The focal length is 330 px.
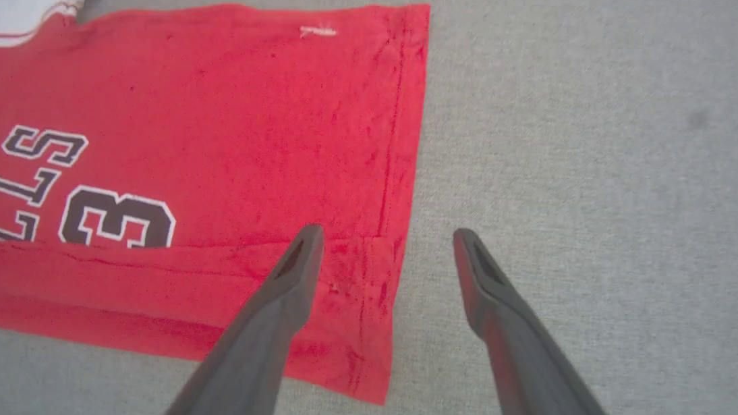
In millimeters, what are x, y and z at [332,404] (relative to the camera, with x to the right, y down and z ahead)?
(-20, 111, 189)

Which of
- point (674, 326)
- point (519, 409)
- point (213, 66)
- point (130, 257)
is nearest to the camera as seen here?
point (519, 409)

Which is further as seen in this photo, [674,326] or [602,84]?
[602,84]

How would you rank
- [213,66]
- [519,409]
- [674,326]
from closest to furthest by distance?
[519,409] → [674,326] → [213,66]

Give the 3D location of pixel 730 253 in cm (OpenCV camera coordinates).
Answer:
(20.7, 2.6, 17.9)

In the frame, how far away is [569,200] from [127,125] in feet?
0.96

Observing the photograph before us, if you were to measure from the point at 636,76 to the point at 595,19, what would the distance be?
5.0 cm

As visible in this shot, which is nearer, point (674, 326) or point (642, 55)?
point (674, 326)

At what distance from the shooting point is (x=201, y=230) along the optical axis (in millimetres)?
207

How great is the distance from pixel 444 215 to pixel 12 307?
28.8cm

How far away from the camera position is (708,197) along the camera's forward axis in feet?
0.61

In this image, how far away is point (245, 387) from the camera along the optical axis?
0.202ft

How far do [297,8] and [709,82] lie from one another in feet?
0.94

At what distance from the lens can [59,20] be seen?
27.1cm

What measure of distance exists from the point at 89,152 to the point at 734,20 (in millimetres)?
461

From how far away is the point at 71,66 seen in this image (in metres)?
0.25

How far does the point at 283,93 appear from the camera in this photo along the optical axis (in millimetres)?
222

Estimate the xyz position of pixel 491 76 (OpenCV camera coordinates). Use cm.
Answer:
(8.0, -8.5, 21.4)

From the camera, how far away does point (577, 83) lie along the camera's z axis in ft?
0.68

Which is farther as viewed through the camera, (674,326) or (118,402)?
(118,402)

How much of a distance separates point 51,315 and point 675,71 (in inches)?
17.08

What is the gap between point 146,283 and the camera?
0.20m

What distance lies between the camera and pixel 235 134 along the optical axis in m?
0.22
